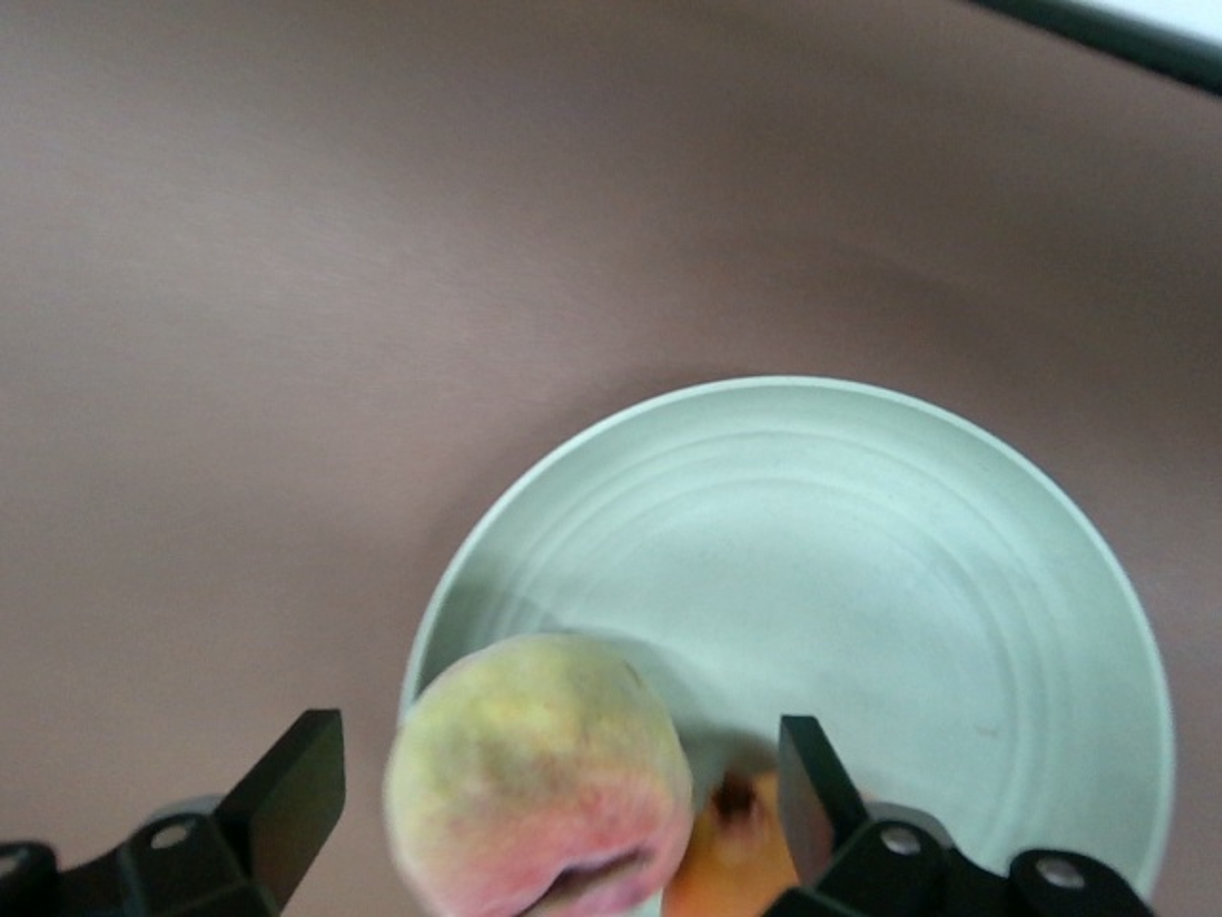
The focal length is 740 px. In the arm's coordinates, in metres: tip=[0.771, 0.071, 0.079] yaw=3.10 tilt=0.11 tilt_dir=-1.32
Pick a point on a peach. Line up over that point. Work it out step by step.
Peach: pixel (541, 774)
Going straight down, the gripper lands at: (579, 678)
Gap right in the image ≈ -0.009 m
Gap up in the image ≈ -0.019 m
Image right, in the arm's axes = (cos(yaw), sin(yaw)) = (cos(3.10), sin(3.10)) = (-0.999, 0.042)
Image up, in the arm's axes = (-sin(yaw), cos(yaw)) = (-0.042, -0.999)
Move = gap right × image right + gap up × image up = -0.009 × (-0.999, 0.042) + (-0.019) × (-0.042, -0.999) = (0.010, 0.019) m
Goal = tip + move = (0.771, 0.071) + (0.010, 0.019) = (0.781, 0.090) m
Length of the move = √(0.010² + 0.019²) = 0.021 m
Lined up before moving (within 0.02 m)? 0.021 ≥ 0.02, so no
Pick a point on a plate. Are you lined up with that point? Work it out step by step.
Plate: pixel (825, 549)
Going straight down, the gripper lands at: (579, 678)
Gap right in the image ≈ 0.077 m
Gap up in the image ≈ 0.029 m
Image right, in the arm's axes = (cos(yaw), sin(yaw)) = (cos(3.10), sin(3.10)) = (-0.999, 0.042)
Image up, in the arm's axes = (-sin(yaw), cos(yaw)) = (-0.042, -0.999)
Move = gap right × image right + gap up × image up = 0.077 × (-0.999, 0.042) + 0.029 × (-0.042, -0.999) = (-0.078, -0.026) m
Goal = tip + move = (0.771, 0.071) + (-0.078, -0.026) = (0.693, 0.045) m
Length of the move = √((-0.078)² + (-0.026)²) = 0.082 m
Lined up (within 0.02 m)? 0.082 ≥ 0.02, so no
